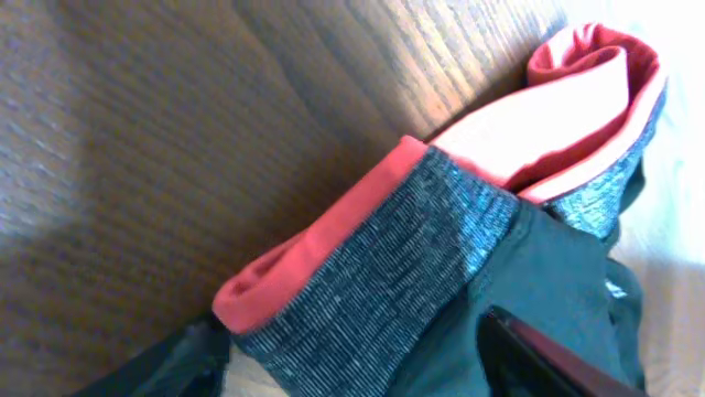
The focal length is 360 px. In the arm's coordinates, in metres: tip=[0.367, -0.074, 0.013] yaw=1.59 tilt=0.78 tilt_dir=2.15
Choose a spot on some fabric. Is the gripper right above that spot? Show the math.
Fabric: at (328, 308)
Spot straight below the gripper: (351, 326)
Offset right in the picture ≈ -0.010 m
Offset up in the picture ≈ 0.008 m
Picture right, in the arm's axes = (cos(yaw), sin(yaw)) = (cos(1.59), sin(1.59)) = (-0.019, 1.000)
Picture up, in the arm's axes = (-sin(yaw), cos(yaw)) = (-1.000, -0.019)
Move = offset right × picture right + offset up × picture up = -0.010 × (-0.019, 1.000) + 0.008 × (-1.000, -0.019) = (-0.008, -0.010) m
Target = tip + move = (0.367, -0.074) + (-0.008, -0.010) = (0.359, -0.084) m
Distance to move = √((-0.008)² + (-0.010)²) = 0.013 m
Lined up (within 0.02 m)? 0.013 < 0.02, so yes
